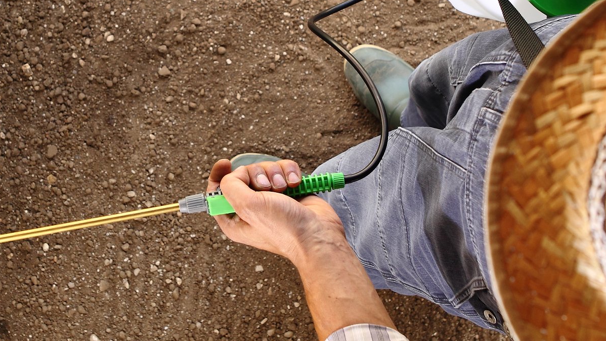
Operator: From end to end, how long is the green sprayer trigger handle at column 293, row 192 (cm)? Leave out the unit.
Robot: 18.0
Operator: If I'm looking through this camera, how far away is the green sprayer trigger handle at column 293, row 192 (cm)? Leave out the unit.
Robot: 93.4
